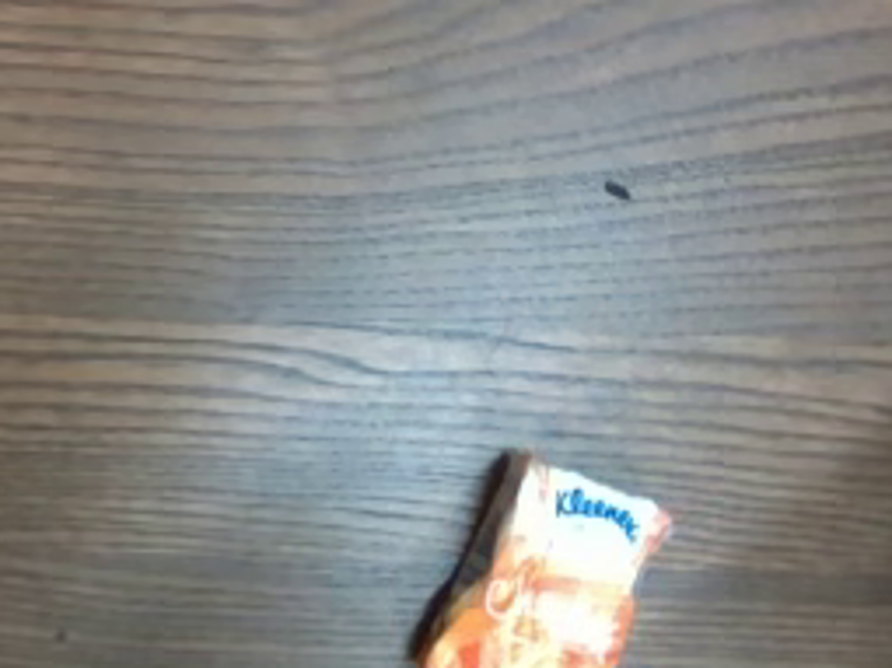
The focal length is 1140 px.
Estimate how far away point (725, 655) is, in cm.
35.8
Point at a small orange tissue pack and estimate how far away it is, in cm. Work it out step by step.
Location: (536, 606)
Opposite edges: (462, 566), (629, 630)
Size in pixels = √((629 - 462)² + (630 - 566)²) = 179 px
Real size ≈ 5.0 cm
Distance from the camera = focal length · real size / size in pixels = 1140 · 5.0 / 179 = 31.8 cm
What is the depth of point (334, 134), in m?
0.35
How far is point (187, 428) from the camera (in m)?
0.35
